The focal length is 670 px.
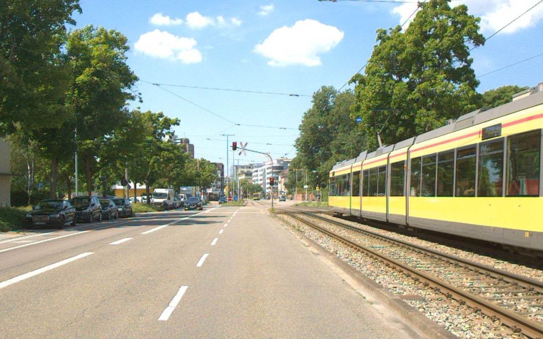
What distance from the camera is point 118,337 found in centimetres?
692

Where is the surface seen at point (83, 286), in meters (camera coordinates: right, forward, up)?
(-3.10, 10.85, -1.84)

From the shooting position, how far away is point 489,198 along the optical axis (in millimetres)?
15711

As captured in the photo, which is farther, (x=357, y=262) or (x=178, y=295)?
(x=357, y=262)

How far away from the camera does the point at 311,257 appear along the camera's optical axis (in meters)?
16.3

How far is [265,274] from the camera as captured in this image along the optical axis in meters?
12.7

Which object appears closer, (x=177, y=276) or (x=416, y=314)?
(x=416, y=314)

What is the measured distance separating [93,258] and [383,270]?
6.82 metres

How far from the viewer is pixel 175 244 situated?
1979 cm

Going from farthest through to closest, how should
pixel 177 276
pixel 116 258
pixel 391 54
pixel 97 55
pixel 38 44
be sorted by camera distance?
1. pixel 391 54
2. pixel 97 55
3. pixel 38 44
4. pixel 116 258
5. pixel 177 276

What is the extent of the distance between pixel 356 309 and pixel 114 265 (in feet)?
22.9

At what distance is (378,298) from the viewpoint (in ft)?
32.4

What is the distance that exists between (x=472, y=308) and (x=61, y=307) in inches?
219

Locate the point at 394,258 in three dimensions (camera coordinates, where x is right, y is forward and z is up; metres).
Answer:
(2.98, 16.11, -2.06)

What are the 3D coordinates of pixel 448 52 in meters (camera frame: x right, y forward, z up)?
(14.65, 56.06, 9.25)

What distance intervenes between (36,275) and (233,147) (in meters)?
51.7

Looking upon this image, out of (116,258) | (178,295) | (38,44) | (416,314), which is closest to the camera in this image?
(416,314)

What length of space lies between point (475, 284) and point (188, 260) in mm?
6568

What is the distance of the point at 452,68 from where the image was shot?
56301 millimetres

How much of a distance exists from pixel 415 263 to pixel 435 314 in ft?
22.8

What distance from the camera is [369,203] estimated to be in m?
31.4

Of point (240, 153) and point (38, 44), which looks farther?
point (240, 153)

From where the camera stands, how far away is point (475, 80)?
55.4 m
